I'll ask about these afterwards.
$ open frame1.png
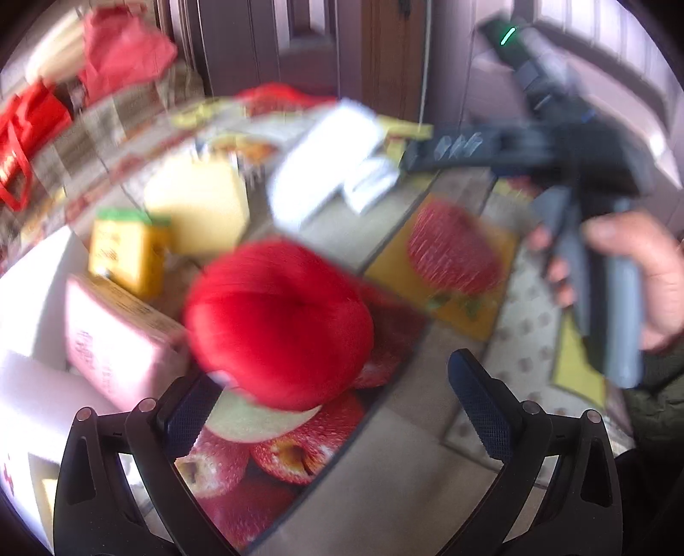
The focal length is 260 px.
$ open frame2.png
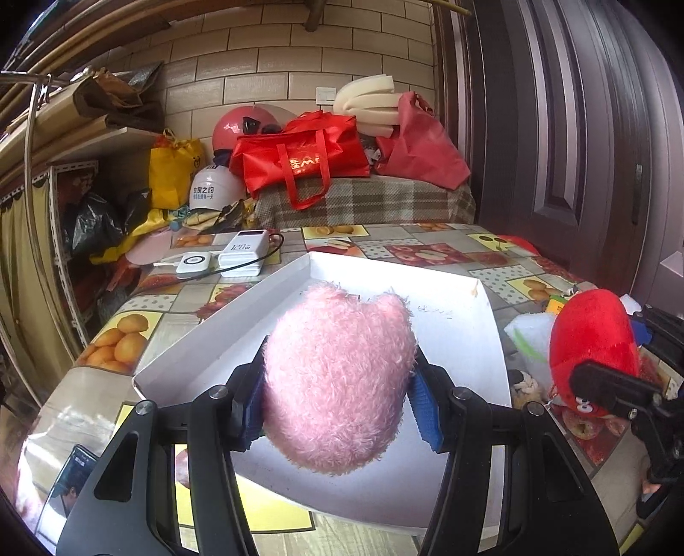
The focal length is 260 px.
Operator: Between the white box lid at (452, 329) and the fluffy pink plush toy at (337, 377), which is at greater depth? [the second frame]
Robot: the white box lid
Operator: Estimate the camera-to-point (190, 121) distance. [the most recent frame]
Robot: 82.8 centimetres
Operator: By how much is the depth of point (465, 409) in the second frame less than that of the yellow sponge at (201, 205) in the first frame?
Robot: 6.9 centimetres
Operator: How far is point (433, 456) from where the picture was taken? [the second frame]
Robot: 14.0 centimetres
